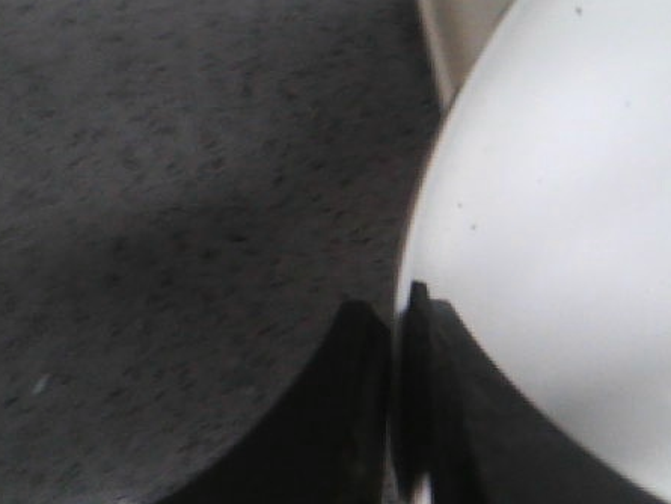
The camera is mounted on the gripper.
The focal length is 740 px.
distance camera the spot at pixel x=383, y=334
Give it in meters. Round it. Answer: 0.11 meters
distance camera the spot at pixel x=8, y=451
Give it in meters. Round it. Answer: 0.23 meters
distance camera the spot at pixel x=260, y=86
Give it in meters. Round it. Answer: 0.25 meters
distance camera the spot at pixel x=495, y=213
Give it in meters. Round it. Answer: 0.13 meters
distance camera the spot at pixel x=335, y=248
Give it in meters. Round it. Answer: 0.25 meters
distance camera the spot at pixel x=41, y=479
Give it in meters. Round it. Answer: 0.23 meters
